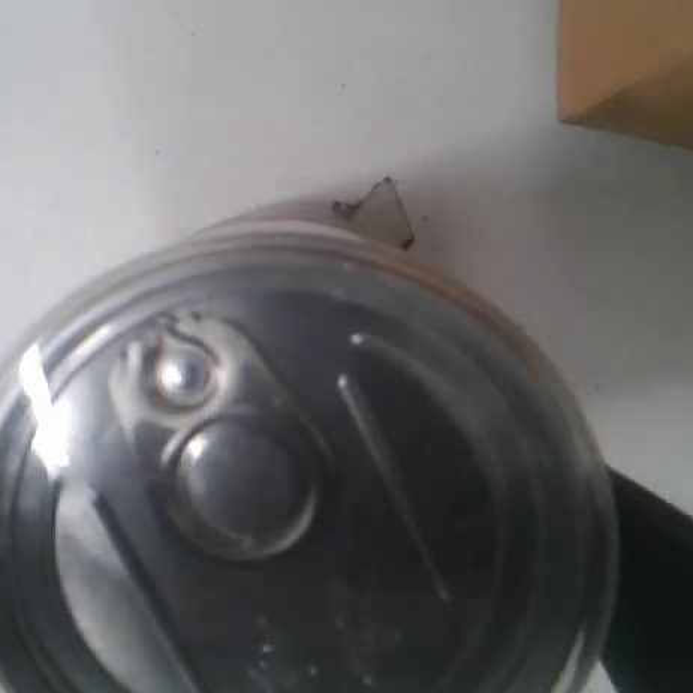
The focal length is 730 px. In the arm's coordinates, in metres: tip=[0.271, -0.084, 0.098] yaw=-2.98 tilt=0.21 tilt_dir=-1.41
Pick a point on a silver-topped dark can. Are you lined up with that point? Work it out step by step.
Silver-topped dark can: at (277, 496)
Going straight down, the gripper lands at: (283, 522)
Error right in the image ≈ -0.001 m
Error up in the image ≈ 0.018 m
Image right, in the arm's axes = (cos(yaw), sin(yaw)) = (cos(-2.98), sin(-2.98)) = (-0.987, -0.161)
Image up, in the arm's axes = (-sin(yaw), cos(yaw)) = (0.161, -0.987)
Move = error right * image right + error up * image up = -0.001 * (-0.987, -0.161) + 0.018 * (0.161, -0.987) = (0.004, -0.018) m
Goal = tip + move = (0.271, -0.084) + (0.004, -0.018) = (0.275, -0.102) m
Distance to move = sqrt(0.004^2 + (-0.018)^2) = 0.018 m
Lined up (within 0.02 m)? 0.018 < 0.02, so yes
